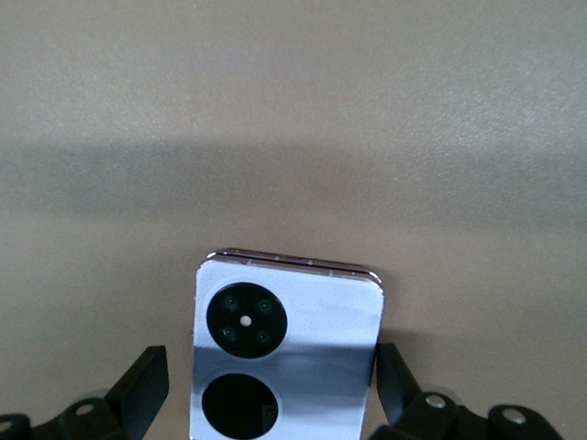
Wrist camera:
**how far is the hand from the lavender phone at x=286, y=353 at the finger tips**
Around 26 mm, I'd say.

